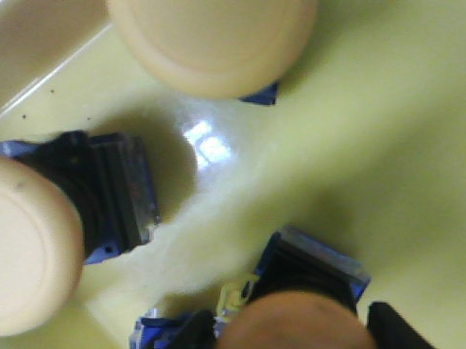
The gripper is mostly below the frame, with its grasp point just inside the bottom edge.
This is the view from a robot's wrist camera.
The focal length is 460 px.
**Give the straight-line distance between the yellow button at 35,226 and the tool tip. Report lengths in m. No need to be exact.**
0.07

